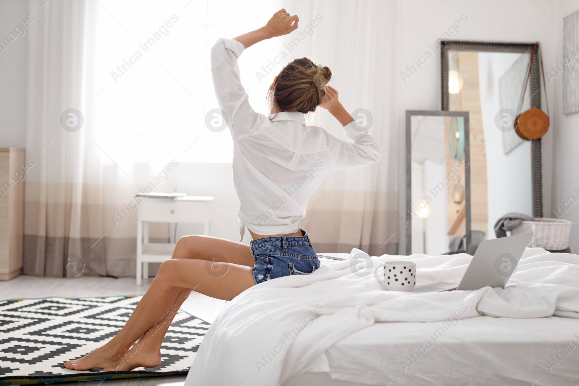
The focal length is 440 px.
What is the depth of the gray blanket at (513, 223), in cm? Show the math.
Endpoints: (496, 237), (531, 216)
True size ≈ 28.4 cm
Size in the image = √((531 − 496)² + (237 − 216)²) = 41 px
Depth = focal length × true size ÷ size in the image = 440 × 28.4 ÷ 41 = 304.8 cm
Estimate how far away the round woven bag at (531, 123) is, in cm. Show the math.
Endpoints: (514, 123), (549, 123)
True size ≈ 27.1 cm
Size in the image = 549 − 514 = 35 px
Depth = focal length × true size ÷ size in the image = 440 × 27.1 ÷ 35 = 340.7 cm
